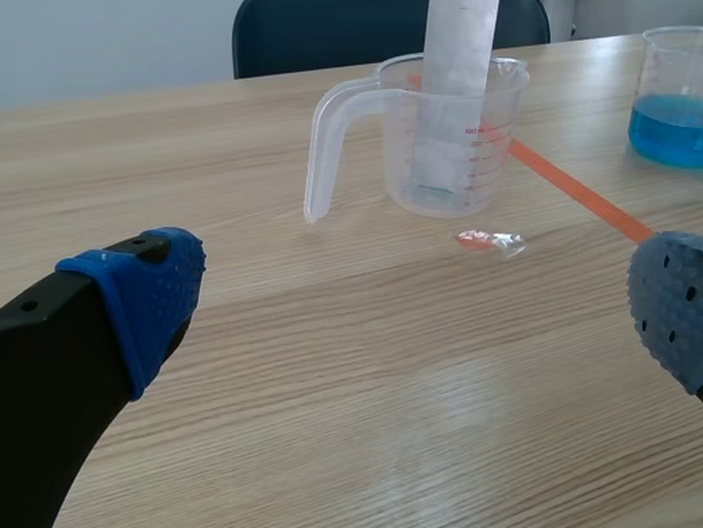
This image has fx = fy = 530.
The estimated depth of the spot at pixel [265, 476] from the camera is 0.20 m.
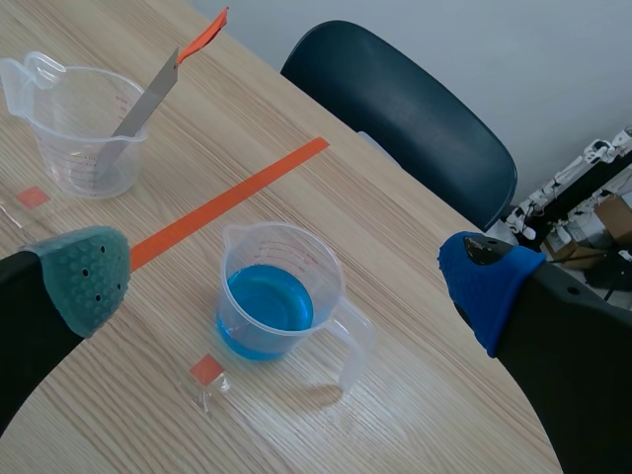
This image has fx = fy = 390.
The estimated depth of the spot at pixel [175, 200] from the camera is 0.39 m.
